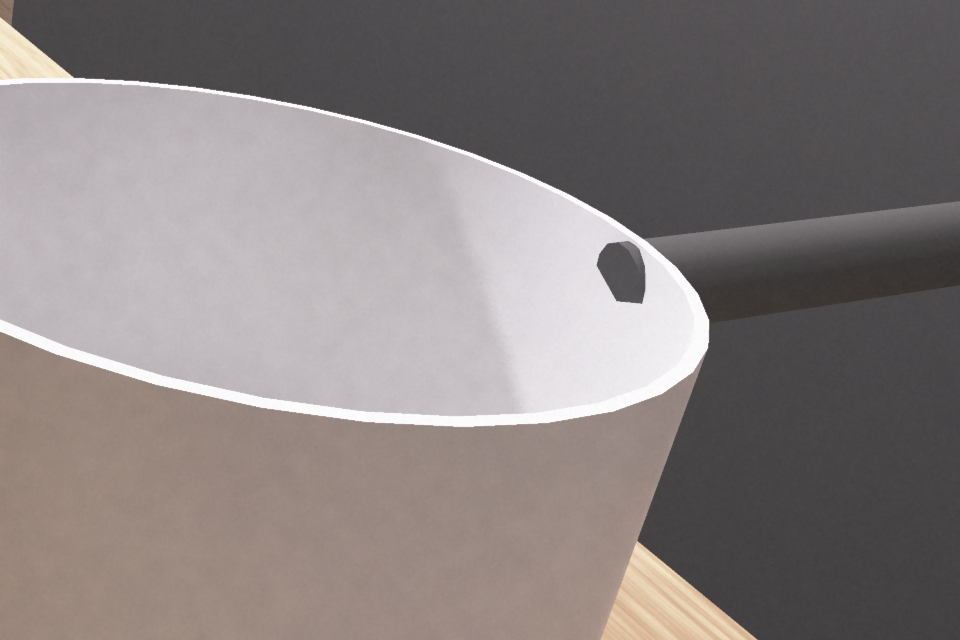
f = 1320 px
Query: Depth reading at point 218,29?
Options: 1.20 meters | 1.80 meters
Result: 1.20 meters
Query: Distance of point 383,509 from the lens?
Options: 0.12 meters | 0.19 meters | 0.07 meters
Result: 0.19 meters
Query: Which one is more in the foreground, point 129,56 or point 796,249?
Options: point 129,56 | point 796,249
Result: point 796,249
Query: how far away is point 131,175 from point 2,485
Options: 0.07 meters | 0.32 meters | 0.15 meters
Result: 0.15 meters
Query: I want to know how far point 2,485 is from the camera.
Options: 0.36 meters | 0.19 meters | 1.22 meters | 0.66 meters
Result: 0.19 meters
